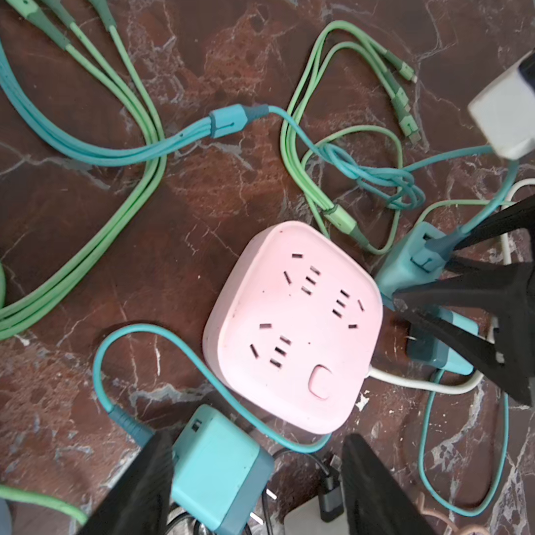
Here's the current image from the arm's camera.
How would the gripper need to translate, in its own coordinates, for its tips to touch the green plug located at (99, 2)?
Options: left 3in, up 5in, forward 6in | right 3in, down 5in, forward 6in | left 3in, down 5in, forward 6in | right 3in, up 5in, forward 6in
left 3in, up 5in, forward 6in
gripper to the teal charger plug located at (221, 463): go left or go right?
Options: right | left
left
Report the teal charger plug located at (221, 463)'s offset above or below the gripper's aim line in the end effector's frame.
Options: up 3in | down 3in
down 3in
